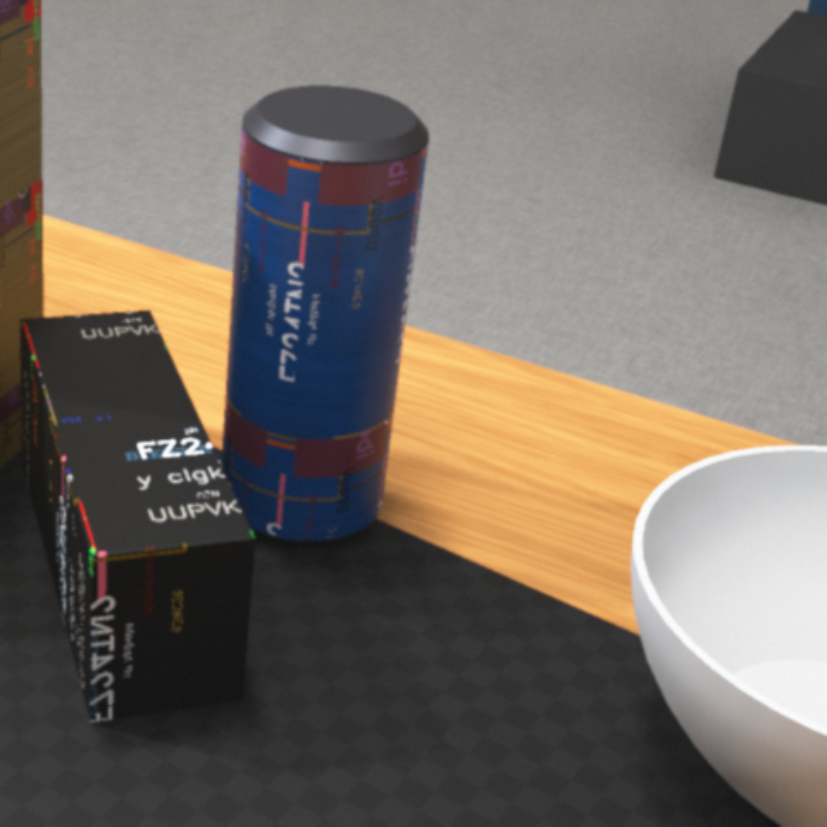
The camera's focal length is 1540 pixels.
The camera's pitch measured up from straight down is 59°.
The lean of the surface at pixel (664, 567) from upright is 23°.
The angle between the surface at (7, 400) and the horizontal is 90°.
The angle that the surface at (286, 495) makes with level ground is 90°.
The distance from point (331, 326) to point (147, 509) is 8.1 cm.
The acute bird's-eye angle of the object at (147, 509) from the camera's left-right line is 69°.
